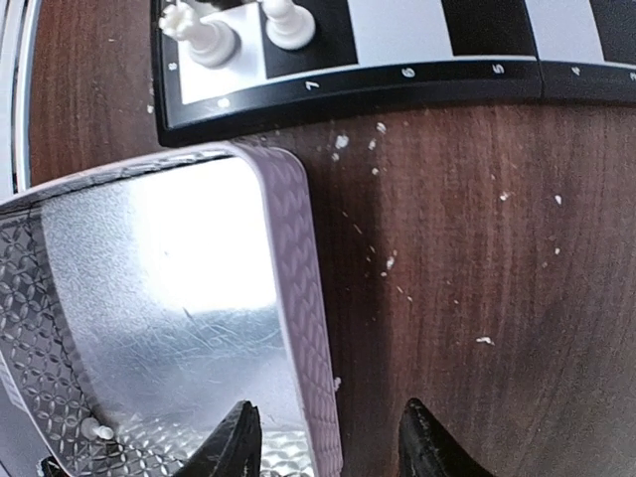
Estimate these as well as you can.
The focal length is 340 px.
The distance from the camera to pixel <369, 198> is 12 centimetres.
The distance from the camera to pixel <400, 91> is 10 centimetres.
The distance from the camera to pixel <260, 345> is 14 centimetres.
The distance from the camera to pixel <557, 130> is 11 centimetres.
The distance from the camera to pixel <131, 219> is 14 centimetres.
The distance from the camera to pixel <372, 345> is 14 centimetres.
